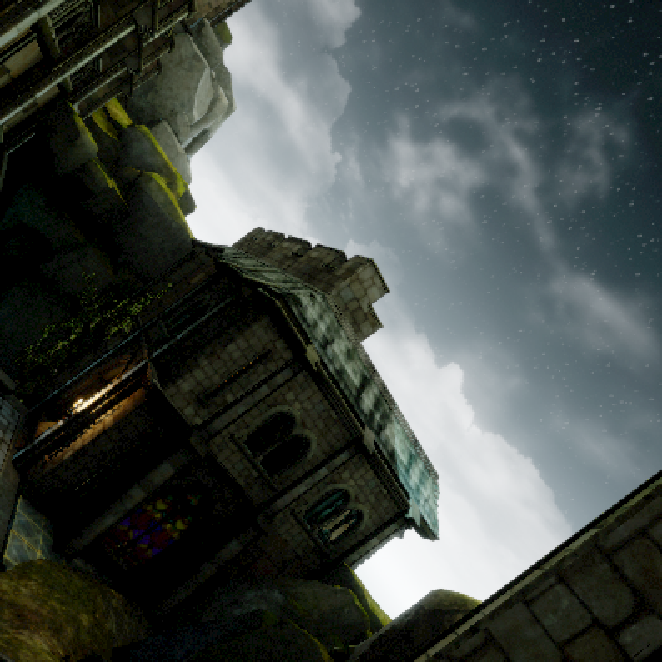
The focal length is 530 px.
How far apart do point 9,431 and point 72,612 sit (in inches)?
313

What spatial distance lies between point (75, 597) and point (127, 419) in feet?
16.6

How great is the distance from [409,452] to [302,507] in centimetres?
480

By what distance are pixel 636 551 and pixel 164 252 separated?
25.3 meters

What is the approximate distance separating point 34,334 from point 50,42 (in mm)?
14547

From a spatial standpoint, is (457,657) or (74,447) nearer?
(457,657)

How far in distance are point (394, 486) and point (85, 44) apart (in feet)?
53.4

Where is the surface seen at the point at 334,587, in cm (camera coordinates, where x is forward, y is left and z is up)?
(1667, -5, -835)

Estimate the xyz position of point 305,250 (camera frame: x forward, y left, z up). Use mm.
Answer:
(23738, 1258, 3358)

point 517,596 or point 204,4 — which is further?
point 204,4

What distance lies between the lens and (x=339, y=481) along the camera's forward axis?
718 inches

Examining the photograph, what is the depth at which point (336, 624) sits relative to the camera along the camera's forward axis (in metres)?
15.6

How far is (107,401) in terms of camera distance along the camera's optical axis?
16.3 metres

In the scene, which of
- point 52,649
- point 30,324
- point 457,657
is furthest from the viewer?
point 30,324

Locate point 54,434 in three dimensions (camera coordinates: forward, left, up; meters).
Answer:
(15.96, 8.98, -3.36)

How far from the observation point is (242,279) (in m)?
17.1

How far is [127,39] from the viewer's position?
761 inches

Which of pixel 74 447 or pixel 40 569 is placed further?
pixel 74 447

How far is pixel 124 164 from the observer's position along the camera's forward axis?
27.1m

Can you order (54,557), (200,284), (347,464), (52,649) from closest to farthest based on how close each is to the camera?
(52,649) < (54,557) < (347,464) < (200,284)

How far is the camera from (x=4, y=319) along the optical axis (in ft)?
74.0

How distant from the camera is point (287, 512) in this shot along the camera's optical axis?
1775 centimetres

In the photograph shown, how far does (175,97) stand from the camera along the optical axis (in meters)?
33.0
